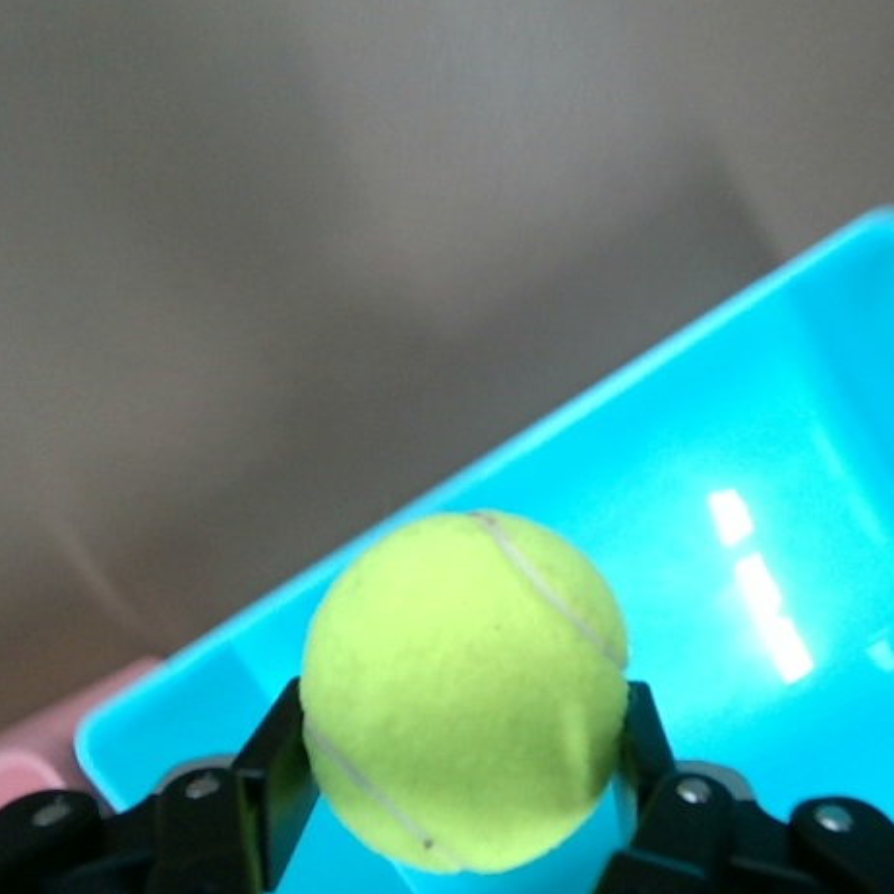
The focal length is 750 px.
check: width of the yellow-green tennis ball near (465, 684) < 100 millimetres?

yes

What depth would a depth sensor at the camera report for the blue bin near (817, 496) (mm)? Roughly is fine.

340 millimetres

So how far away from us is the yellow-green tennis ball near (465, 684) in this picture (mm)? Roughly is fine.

124 millimetres

